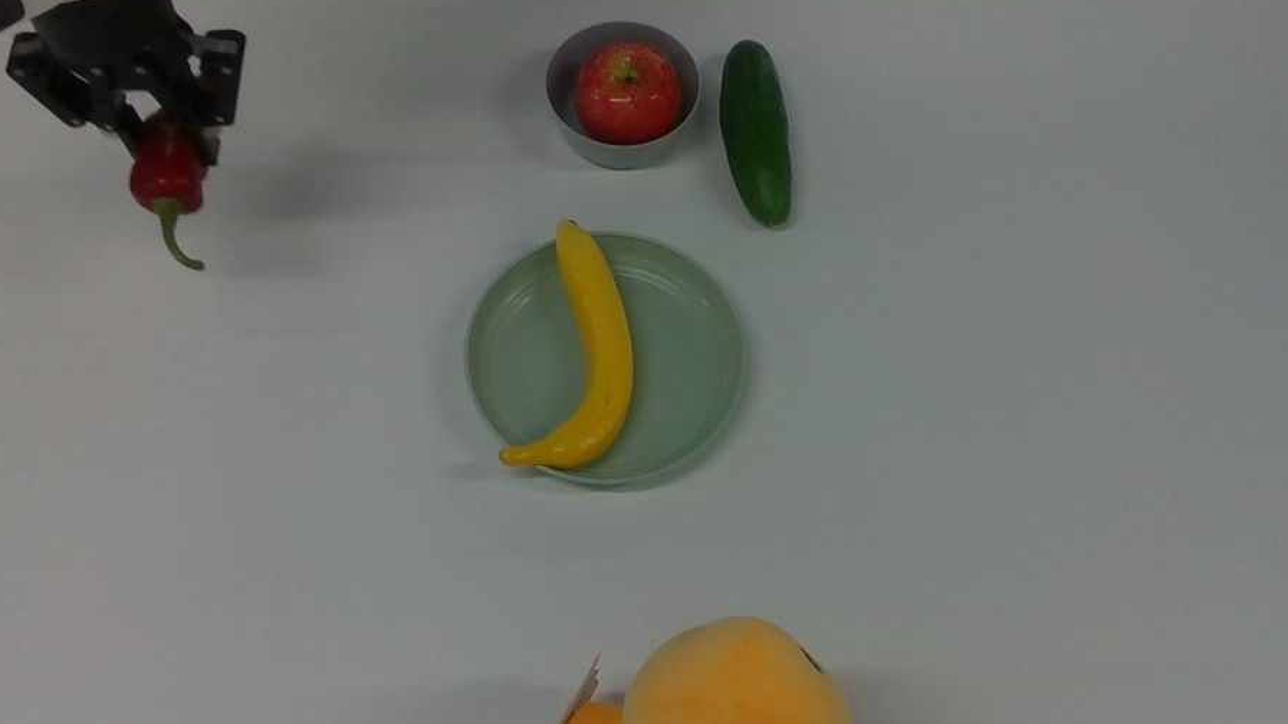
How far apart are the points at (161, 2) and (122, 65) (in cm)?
5.8
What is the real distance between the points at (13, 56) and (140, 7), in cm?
11.0
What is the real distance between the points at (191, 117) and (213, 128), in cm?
2.8
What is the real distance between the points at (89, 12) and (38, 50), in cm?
9.3
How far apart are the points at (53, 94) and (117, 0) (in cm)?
12.0
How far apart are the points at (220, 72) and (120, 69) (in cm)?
5.8
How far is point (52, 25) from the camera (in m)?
0.673
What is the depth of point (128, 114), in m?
0.798
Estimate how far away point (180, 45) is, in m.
0.727
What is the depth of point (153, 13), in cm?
69.5
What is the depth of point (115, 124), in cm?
78.5
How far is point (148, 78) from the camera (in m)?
0.737
